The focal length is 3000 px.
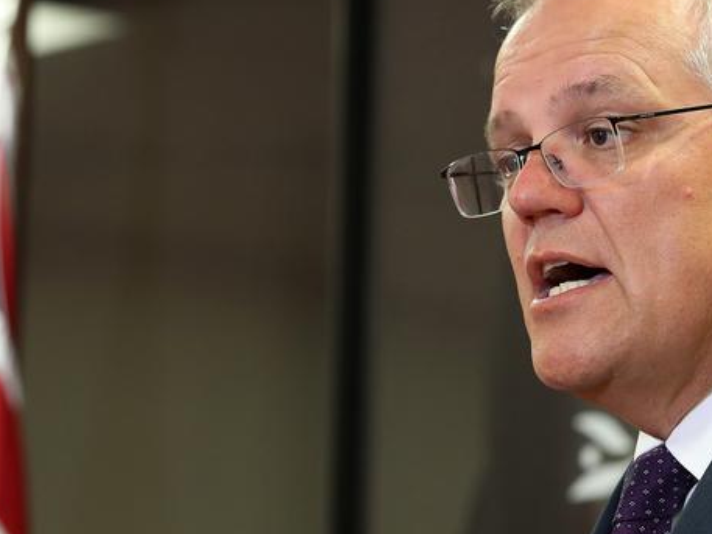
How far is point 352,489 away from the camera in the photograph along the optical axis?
5.40m

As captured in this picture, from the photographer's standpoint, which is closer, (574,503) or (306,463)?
(574,503)

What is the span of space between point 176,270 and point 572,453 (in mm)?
1486

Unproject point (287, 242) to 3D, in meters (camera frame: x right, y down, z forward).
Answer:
(-0.13, -0.05, 5.66)

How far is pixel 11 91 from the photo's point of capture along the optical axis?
5.88m

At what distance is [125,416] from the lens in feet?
19.9

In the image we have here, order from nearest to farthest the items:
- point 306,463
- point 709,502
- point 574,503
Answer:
point 709,502
point 574,503
point 306,463

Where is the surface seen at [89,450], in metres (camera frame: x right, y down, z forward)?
(-0.55, 0.38, 6.20)

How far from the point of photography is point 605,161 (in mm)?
2969

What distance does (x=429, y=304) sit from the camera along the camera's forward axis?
5.20 m

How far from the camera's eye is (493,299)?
16.4 ft

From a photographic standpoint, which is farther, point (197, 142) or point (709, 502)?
point (197, 142)

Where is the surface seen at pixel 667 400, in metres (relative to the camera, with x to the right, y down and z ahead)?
(0.31, 0.13, 2.98)

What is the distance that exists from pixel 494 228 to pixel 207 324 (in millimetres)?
1018

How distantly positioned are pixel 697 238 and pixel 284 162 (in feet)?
9.32

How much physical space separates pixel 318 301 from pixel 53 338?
98 centimetres

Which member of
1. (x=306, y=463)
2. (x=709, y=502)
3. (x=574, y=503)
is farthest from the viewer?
(x=306, y=463)

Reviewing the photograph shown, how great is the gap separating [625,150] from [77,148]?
3.53 metres

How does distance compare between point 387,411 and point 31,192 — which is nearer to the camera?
point 387,411

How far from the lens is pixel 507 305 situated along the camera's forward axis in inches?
195

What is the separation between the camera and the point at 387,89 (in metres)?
5.42

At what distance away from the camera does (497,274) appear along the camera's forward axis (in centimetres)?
498

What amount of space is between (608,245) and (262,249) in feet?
9.33
